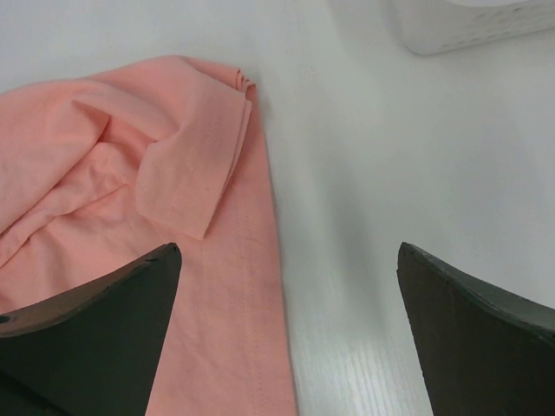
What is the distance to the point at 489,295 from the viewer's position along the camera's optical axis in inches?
3.53

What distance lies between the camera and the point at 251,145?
253 millimetres

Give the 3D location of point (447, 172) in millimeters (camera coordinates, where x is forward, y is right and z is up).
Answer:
(242, 112, 24)

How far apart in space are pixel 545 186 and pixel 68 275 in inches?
12.41

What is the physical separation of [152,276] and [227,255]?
0.393ft

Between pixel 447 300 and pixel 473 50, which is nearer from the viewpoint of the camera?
pixel 447 300

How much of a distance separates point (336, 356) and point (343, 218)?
8.5 centimetres

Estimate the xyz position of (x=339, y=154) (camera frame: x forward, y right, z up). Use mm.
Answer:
(249, 42, 36)

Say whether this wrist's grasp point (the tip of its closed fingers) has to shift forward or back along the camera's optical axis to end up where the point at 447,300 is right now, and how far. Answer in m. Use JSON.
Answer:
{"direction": "back", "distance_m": 0.048}

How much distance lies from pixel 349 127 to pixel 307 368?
0.157 m

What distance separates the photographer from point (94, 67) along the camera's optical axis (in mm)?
274

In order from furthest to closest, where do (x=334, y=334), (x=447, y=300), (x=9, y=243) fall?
(x=9, y=243), (x=334, y=334), (x=447, y=300)

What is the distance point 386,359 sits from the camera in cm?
22.3

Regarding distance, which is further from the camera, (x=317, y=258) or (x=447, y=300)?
(x=317, y=258)

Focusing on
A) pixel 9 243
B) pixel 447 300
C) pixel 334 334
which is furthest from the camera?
pixel 9 243

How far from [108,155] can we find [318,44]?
16.5 centimetres

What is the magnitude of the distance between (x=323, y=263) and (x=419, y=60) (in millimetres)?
157

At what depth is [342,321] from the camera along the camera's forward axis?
0.229 m

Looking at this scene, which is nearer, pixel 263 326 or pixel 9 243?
pixel 263 326

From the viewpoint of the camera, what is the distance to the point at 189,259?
243 millimetres

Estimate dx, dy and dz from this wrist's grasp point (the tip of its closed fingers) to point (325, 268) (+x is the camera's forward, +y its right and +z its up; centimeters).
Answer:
(8.6, 2.6, -2.0)

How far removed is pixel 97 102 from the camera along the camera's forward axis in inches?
9.41

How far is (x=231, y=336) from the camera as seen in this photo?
0.231 metres

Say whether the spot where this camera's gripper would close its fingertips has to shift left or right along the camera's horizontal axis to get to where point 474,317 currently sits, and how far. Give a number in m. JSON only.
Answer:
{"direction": "right", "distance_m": 0.042}

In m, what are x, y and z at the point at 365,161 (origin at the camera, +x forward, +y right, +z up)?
(0.247, 0.059, 0.031)

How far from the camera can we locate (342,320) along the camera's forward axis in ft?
0.751

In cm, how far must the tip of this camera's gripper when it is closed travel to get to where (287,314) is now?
9.6
